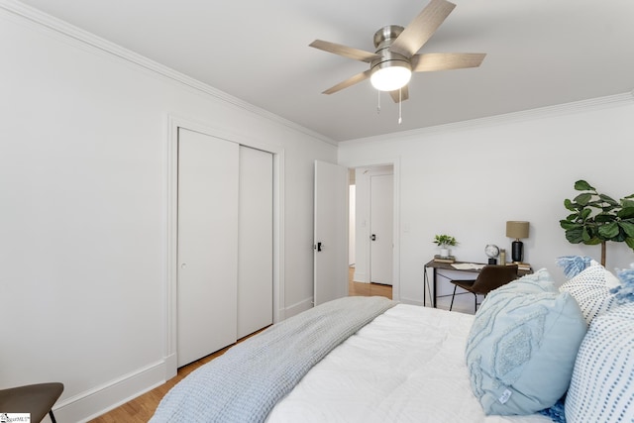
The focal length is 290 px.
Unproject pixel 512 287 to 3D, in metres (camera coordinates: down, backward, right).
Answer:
(0.35, -1.30, 0.89)

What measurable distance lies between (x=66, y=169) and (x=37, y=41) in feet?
2.40

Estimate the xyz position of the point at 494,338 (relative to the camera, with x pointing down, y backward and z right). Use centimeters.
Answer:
(45, -100, 62)

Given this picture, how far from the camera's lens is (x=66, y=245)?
1.74 meters

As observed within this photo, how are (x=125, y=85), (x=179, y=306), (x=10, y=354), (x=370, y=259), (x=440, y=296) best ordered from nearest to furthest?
(x=10, y=354) → (x=125, y=85) → (x=179, y=306) → (x=440, y=296) → (x=370, y=259)

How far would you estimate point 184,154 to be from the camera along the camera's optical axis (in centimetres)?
239

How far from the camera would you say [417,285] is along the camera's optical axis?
3.83 m

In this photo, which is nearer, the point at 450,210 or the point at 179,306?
the point at 179,306

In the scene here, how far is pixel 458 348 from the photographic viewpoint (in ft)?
4.52

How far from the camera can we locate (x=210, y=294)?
8.56 ft

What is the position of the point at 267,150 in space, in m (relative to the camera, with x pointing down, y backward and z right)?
(-0.69, -3.21, -0.55)

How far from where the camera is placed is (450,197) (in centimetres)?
364

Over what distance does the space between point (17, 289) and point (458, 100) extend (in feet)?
11.9

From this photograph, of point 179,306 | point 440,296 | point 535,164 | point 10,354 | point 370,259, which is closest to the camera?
point 10,354

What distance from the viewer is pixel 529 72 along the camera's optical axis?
2.27m

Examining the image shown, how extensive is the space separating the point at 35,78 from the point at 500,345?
8.59 feet

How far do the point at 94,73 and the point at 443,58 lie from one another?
2.18 metres

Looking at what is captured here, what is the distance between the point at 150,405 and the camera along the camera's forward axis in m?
1.99

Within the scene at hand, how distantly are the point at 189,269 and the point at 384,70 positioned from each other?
7.00 feet

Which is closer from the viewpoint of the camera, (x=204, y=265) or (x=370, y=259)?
(x=204, y=265)

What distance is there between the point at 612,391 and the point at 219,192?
8.67 feet

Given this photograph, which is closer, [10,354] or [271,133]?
[10,354]

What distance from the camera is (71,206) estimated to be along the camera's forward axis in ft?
5.76
